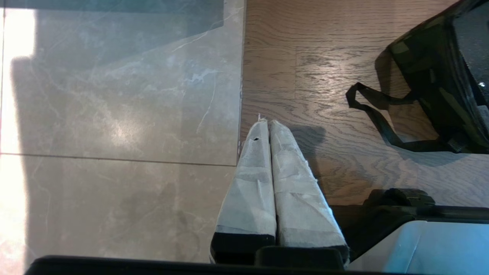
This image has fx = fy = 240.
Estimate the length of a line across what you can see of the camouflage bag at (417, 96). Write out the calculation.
Real span ≈ 28.0 cm
Edges: (417, 26), (417, 151)
Apparent span = 151 − 26 = 125 px
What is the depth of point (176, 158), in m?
0.59
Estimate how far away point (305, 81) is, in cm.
59.0
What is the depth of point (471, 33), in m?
0.43
